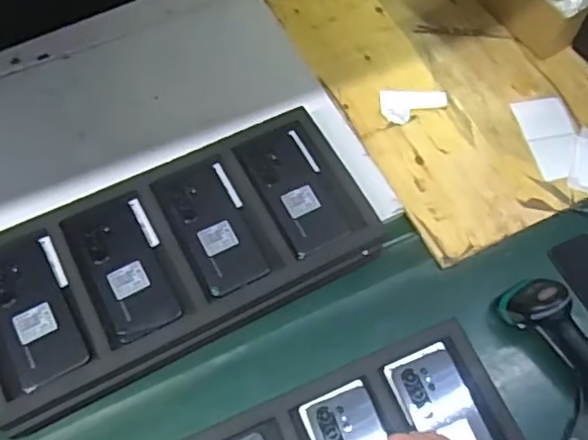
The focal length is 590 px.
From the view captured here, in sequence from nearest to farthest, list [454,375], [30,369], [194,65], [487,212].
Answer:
1. [30,369]
2. [454,375]
3. [487,212]
4. [194,65]

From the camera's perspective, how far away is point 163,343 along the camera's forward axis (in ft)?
2.190

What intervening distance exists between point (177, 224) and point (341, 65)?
0.408 m

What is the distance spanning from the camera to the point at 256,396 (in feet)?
2.258

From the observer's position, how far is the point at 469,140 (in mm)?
888

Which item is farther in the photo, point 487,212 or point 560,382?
point 487,212

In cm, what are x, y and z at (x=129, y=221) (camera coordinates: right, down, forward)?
(-20.6, 0.2, 74.2)

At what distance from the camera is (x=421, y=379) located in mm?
709

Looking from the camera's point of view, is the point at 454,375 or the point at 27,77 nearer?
the point at 454,375

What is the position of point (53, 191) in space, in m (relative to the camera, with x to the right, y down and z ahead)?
(-0.329, -0.039, 0.805)

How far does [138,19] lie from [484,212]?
617 millimetres

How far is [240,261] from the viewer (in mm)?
720

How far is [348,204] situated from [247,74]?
0.956 feet

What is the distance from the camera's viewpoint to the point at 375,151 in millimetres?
866

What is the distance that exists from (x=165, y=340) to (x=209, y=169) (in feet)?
0.768

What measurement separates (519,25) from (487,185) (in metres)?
0.306

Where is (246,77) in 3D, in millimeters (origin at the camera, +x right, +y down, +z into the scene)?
(-74, -220, 907)

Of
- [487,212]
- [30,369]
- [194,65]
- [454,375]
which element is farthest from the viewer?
[194,65]

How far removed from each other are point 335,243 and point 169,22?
0.481m

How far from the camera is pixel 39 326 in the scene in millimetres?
665

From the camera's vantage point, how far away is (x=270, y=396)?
68.2 centimetres

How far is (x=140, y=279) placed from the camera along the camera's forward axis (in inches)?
27.73

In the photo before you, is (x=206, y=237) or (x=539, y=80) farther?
(x=539, y=80)
